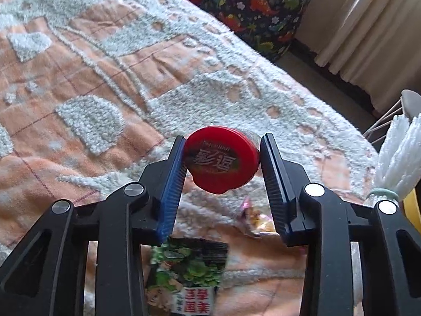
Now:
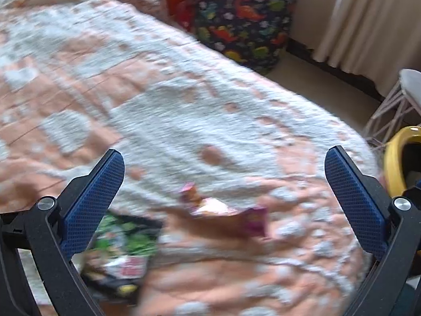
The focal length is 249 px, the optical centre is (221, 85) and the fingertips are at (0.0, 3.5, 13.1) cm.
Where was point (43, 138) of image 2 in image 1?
[62, 131]
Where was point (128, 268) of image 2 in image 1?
[194, 302]
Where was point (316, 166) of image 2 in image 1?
[350, 181]
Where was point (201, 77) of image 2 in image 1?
[246, 74]
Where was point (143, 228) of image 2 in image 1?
[201, 252]
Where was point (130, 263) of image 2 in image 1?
[195, 297]
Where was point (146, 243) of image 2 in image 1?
[207, 271]
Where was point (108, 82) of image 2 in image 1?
[144, 65]
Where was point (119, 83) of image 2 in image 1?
[158, 68]
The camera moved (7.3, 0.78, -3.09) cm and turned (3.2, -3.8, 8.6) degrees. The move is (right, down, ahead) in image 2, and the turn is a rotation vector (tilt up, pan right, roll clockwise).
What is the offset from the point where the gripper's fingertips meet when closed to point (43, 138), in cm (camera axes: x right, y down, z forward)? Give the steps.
In image 1: (62, 131)
Lens distortion: too large to triangulate
Depth ≈ 19.7 cm
Right of the camera ≈ -17.8 cm
Down from the camera ≈ 5.3 cm
From the fingertips = (right, down, depth) - fingertips = (-17.8, 5.3, 19.7) - (0.0, 3.5, 13.1) = (-17.8, 1.8, 6.6) cm
Would closing now pinch that exact spot? no
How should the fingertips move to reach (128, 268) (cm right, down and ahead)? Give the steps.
In image 1: (194, 302)
Lens distortion: too large to triangulate
Depth ≈ 12.4 cm
Right of the camera ≈ -6.2 cm
Down from the camera ≈ 12.3 cm
From the fingertips = (right, down, depth) - fingertips = (-6.2, 12.3, 12.4) - (0.0, 3.5, 13.1) = (-6.2, 8.8, -0.7) cm
Would closing now pinch that exact spot? no
